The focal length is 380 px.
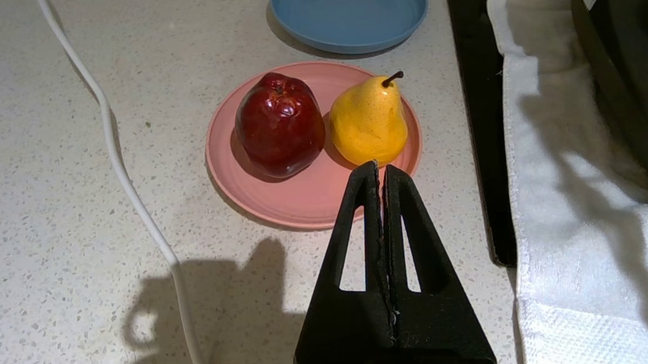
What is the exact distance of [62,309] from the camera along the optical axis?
0.966 ft

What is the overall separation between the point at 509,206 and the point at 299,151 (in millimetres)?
197

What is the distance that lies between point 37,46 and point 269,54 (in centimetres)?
26.9

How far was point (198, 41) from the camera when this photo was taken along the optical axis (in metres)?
0.473

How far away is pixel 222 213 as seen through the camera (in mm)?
343

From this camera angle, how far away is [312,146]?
0.323 m

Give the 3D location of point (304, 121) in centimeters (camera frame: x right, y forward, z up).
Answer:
(-1.6, 30.6, 4.8)

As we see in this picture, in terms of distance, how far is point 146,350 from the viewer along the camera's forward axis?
0.278 meters

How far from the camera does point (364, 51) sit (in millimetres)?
454

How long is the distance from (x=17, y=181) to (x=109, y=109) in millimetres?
106

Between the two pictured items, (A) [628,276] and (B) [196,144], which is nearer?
(A) [628,276]

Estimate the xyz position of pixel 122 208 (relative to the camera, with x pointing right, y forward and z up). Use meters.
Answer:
(-0.179, 0.343, -0.023)

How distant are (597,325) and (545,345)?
48 millimetres

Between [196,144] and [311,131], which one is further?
[196,144]

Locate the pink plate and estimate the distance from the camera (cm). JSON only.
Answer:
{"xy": [308, 195], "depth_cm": 34.8}

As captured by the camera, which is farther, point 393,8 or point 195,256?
point 393,8

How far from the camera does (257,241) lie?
32.8 cm

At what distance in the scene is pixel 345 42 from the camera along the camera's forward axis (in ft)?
1.544
